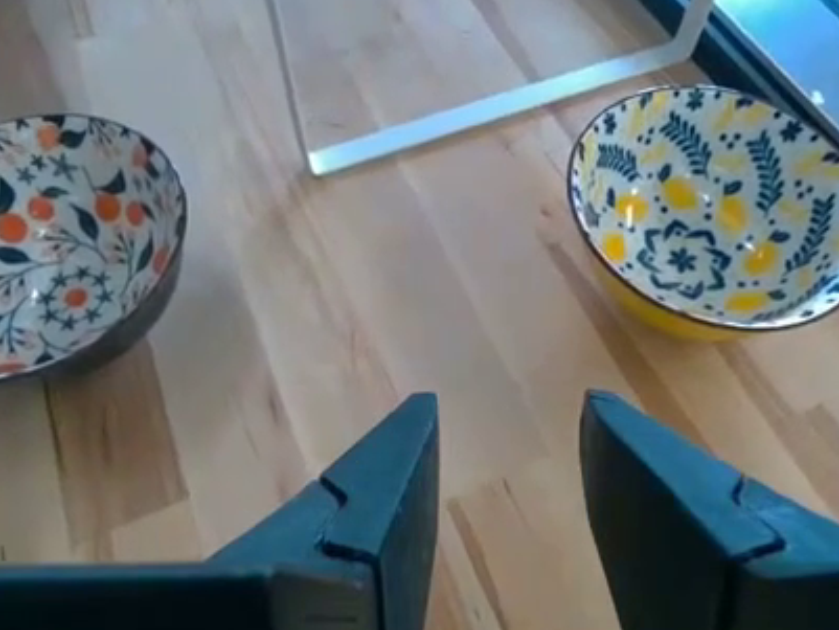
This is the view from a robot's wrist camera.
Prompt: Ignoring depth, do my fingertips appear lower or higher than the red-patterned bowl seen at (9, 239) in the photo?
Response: lower

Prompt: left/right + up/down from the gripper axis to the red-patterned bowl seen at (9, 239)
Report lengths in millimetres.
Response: 201 mm to the left, then 20 mm down

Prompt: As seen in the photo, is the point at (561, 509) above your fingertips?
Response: no

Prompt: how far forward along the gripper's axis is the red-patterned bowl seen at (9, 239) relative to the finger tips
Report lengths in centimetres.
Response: 18.3 cm

